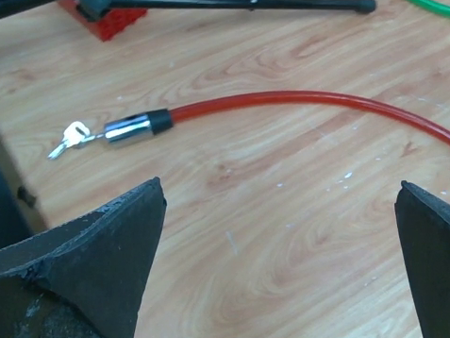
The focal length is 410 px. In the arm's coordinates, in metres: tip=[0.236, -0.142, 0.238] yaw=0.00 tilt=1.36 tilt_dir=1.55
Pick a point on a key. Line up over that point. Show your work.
Key: pixel (77, 132)
Going straight down, the gripper lands at: (252, 280)
Error right in the picture ~ -0.171 m
Error up in the picture ~ 0.129 m
Picture right, in the arm's axes = (cos(yaw), sin(yaw)) = (cos(0.00), sin(0.00)) = (1.000, 0.000)
Picture up, in the arm's axes = (-sin(yaw), cos(yaw)) = (0.000, 1.000)
Move = error right * picture right + error up * picture up = -0.171 * (1.000, 0.000) + 0.129 * (0.000, 1.000) = (-0.171, 0.129) m
New position = tip + move = (0.236, -0.142) + (-0.171, 0.129) = (0.065, -0.013) m
Distance to move = sqrt((-0.171)**2 + 0.129**2) = 0.214 m
Lined up before the move (within 0.02 m)? 0.214 >= 0.02, so no
